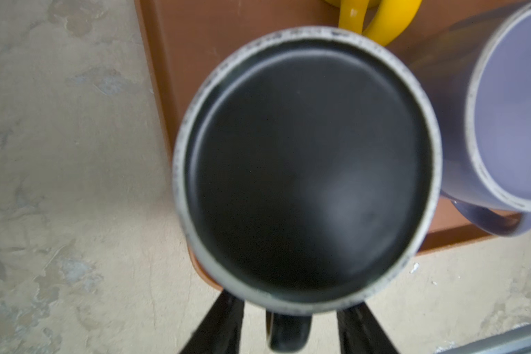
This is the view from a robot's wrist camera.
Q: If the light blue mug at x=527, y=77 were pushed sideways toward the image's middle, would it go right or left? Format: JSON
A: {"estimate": "left"}
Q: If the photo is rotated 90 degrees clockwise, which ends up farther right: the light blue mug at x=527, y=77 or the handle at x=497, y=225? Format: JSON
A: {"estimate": "the light blue mug"}
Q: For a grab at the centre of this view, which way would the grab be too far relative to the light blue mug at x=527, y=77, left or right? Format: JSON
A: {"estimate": "left"}
